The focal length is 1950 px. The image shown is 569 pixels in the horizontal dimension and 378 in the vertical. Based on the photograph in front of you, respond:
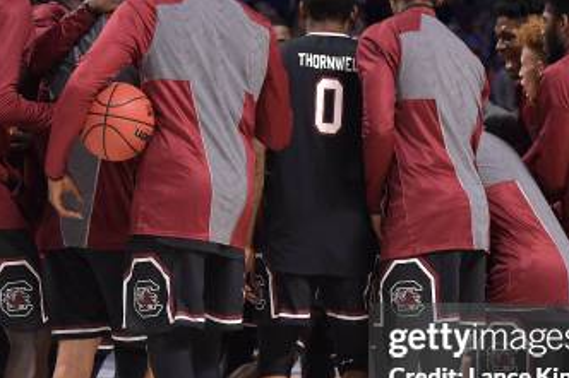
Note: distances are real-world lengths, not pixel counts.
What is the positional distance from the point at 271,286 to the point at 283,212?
0.28 metres

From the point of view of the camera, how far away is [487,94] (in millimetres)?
7547

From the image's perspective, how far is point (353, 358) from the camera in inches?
291

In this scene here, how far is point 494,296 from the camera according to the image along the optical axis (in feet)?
25.1

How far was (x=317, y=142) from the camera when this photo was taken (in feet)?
24.1

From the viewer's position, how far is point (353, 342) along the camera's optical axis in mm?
7376

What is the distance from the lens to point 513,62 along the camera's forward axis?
836cm

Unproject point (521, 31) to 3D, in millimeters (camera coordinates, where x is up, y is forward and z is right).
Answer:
(656, 8142, 988)

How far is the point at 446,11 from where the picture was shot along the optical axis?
27678mm

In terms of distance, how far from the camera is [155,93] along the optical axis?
22.3 ft

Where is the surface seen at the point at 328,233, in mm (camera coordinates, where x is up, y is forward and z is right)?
(-166, 7249, 163)

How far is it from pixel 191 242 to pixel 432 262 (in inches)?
38.3

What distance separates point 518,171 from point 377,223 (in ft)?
2.50

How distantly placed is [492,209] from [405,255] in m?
0.68

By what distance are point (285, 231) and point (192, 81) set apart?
0.80m

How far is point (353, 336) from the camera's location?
7.37 metres

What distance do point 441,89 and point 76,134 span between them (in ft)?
4.72

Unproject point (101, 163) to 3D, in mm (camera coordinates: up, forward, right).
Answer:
(94, 7118, -666)
